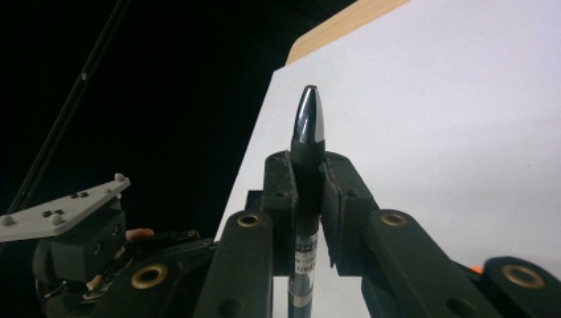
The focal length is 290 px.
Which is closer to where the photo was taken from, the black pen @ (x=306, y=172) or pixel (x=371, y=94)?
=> The black pen @ (x=306, y=172), it seems.
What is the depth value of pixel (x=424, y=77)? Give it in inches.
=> 11.7 in, roughly.
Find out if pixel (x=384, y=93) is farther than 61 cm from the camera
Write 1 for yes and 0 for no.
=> 0
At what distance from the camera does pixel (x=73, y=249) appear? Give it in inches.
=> Close to 6.3 in.
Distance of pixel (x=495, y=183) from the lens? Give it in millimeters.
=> Estimated at 210 mm.
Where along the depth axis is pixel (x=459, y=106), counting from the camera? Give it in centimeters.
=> I'd say 25.4 cm.
